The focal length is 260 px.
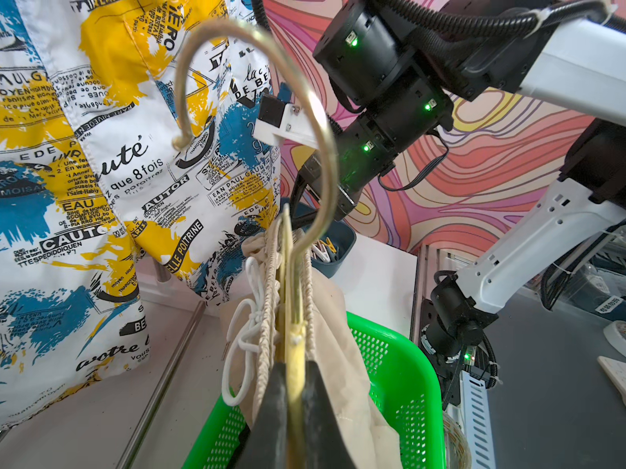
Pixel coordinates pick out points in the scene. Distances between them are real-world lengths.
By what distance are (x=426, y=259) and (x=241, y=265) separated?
496mm

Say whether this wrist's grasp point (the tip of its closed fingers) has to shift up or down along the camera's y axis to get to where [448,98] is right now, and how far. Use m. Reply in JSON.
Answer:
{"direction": "up", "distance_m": 0.163}

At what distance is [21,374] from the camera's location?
9.90 inches

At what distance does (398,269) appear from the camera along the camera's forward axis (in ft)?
2.234

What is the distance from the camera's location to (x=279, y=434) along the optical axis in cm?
6.4

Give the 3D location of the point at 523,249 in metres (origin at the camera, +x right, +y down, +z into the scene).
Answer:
(0.283, 0.019, 0.384)

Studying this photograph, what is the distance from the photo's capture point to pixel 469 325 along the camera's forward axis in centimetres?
43.1

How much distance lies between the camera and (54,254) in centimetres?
24.0

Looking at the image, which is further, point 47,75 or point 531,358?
point 531,358

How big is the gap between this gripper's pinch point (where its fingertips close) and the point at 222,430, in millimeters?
266

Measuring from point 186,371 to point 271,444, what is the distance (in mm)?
427

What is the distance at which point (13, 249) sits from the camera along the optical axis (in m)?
0.209

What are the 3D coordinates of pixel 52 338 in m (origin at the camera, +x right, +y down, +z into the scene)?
(-0.284, 0.106, 0.263)

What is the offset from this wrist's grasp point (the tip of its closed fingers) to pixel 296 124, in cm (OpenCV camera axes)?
(-1.1, -16.1, 18.6)

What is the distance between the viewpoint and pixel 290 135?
287 millimetres

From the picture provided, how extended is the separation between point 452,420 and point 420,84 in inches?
17.50

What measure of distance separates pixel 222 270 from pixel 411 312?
0.407 meters

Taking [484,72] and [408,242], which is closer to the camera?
[484,72]

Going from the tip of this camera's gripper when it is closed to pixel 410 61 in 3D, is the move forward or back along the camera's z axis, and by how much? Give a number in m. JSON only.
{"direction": "forward", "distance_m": 0.127}

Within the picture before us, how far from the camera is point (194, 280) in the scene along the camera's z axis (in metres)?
0.389

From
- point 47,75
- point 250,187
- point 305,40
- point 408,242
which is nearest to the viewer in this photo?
point 47,75

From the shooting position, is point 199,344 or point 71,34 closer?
point 71,34

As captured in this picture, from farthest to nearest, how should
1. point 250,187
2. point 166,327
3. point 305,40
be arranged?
point 305,40 > point 166,327 > point 250,187

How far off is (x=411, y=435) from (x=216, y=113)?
0.466 meters

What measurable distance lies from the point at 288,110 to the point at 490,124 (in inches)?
19.87

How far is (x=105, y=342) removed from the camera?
33.0 cm

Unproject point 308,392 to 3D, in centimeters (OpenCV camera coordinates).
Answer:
(-0.2, 4.2, 7.5)
